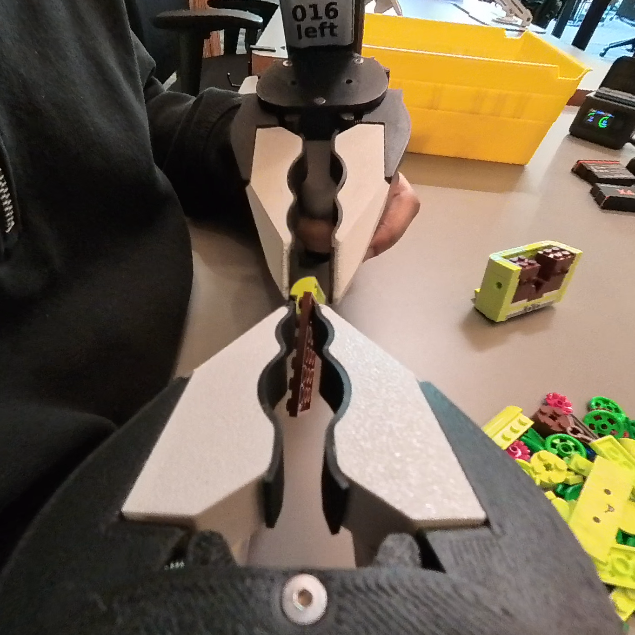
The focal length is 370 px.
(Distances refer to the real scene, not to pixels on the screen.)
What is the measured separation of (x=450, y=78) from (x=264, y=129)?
30.9cm

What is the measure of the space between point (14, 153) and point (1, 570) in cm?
15.7

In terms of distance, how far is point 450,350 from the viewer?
0.25 metres

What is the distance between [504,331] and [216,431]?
24.7cm

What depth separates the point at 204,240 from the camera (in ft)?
1.04

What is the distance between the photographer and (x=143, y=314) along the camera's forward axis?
0.21 meters

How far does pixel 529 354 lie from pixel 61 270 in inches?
11.00

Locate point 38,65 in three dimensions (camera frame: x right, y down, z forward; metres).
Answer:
(-0.115, -0.102, 0.158)

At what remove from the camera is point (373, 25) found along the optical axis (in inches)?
21.91

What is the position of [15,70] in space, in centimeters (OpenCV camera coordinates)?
(-11.5, -9.3, 14.6)

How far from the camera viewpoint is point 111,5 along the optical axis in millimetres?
216

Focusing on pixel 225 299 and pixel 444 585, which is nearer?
pixel 444 585

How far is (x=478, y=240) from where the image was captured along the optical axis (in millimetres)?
354

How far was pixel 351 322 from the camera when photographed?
26.3cm

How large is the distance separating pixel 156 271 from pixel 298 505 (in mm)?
160

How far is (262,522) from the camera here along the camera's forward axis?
72 millimetres

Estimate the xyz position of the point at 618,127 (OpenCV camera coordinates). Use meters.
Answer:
(0.406, -0.252, 0.540)

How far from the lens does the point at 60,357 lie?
163 mm

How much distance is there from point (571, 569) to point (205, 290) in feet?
0.84

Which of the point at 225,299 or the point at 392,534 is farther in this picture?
the point at 225,299
